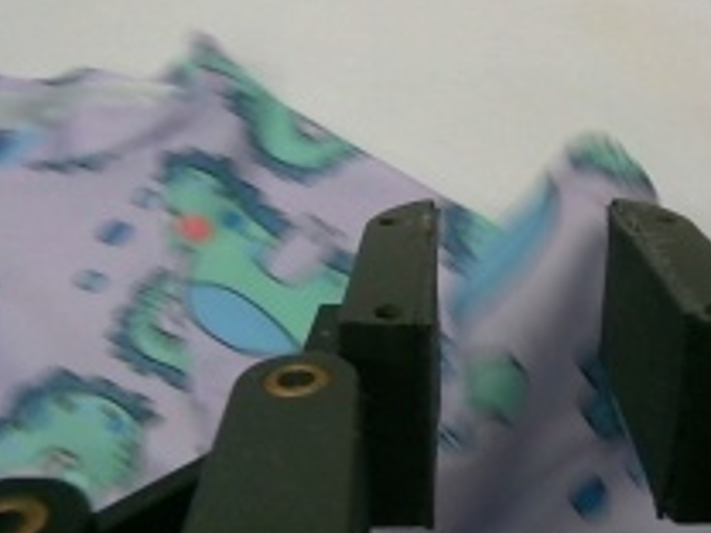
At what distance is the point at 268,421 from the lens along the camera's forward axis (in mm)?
70

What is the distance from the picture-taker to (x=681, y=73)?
0.712 ft

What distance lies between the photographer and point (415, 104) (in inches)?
9.37

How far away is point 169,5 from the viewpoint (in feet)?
1.011

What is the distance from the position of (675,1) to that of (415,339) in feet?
0.701

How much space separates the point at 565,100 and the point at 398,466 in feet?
0.555

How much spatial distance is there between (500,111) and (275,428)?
178mm

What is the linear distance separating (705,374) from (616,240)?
0.030 metres

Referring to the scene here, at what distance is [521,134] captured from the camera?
8.58 inches

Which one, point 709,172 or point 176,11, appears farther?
point 176,11

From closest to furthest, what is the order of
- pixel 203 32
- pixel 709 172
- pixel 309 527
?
pixel 309 527 → pixel 709 172 → pixel 203 32

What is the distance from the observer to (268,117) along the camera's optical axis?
9.62 inches

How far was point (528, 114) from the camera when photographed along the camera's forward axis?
0.223 metres

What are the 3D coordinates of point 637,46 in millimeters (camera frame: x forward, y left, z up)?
(229, -91, 71)

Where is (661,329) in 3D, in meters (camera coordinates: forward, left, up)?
(0.081, -0.035, -0.007)

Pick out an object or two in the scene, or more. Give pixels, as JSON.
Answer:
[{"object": "cloth", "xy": [5, 281]}]

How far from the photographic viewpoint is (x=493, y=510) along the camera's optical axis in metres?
0.139

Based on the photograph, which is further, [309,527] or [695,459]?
[695,459]
